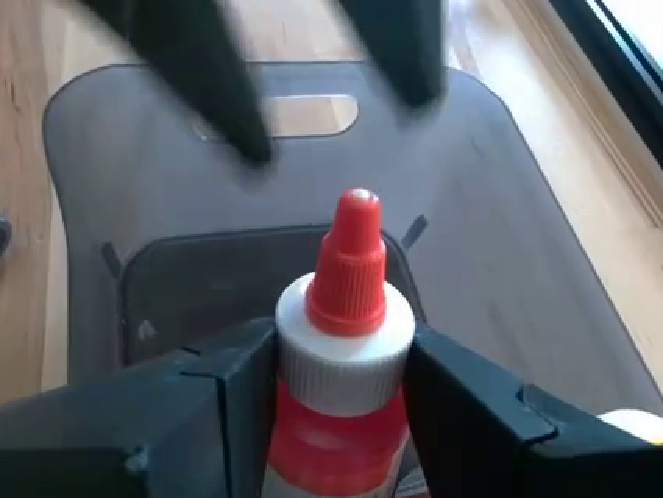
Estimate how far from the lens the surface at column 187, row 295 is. I'd estimate 19 cm.
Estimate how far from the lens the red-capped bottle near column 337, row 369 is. I'd estimate 9 cm.
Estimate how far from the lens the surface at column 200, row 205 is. I'd estimate 21 cm.
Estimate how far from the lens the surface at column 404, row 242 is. I'd estimate 23 cm.
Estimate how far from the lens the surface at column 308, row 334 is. I'd estimate 9 cm.
